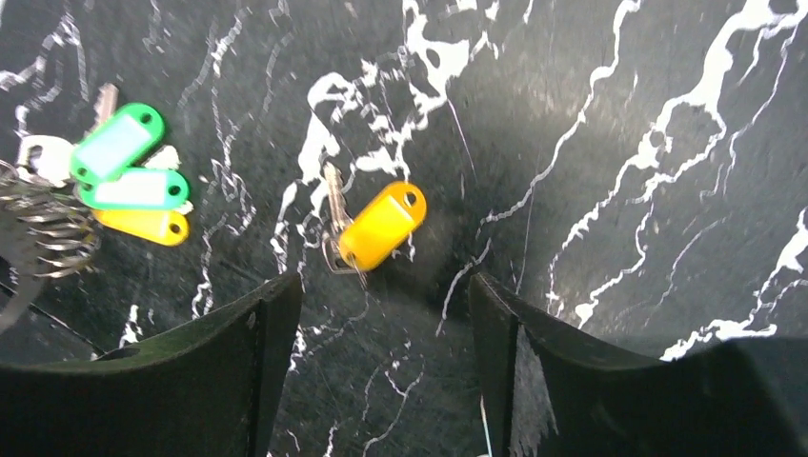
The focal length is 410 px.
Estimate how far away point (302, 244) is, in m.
0.205
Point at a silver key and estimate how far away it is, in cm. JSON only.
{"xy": [340, 221], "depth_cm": 19.7}
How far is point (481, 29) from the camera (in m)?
0.165
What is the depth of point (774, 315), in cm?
16.2
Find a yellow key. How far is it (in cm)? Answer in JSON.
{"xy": [388, 219], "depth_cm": 18.4}
